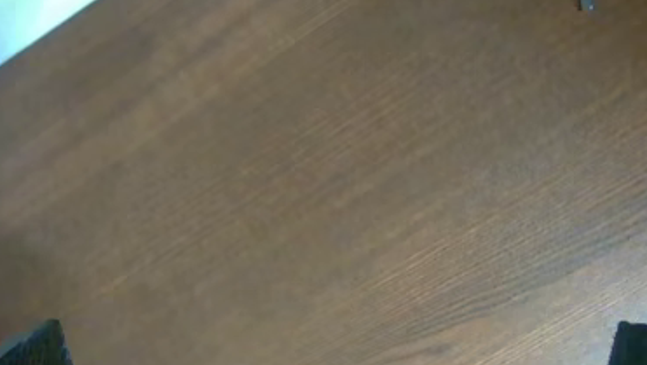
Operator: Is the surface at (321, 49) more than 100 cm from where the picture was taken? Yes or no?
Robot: No.
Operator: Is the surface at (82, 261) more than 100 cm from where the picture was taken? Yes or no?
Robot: No.
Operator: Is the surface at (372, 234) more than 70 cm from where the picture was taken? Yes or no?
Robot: No.
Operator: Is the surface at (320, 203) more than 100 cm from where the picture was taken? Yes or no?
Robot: No.
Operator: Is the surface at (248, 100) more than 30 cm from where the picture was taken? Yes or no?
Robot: Yes.
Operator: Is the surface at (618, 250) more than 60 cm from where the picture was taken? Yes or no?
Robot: No.
